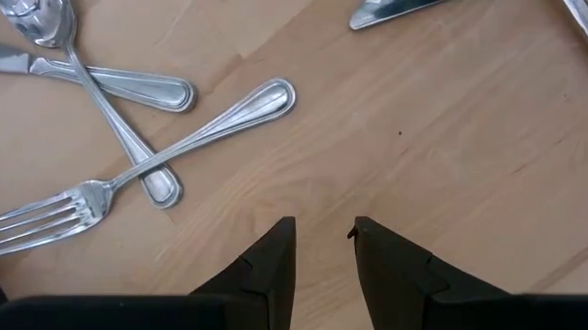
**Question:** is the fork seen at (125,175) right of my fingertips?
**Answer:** no

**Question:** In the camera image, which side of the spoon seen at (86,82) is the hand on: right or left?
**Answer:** right

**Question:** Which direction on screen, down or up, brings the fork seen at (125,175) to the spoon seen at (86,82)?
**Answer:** up

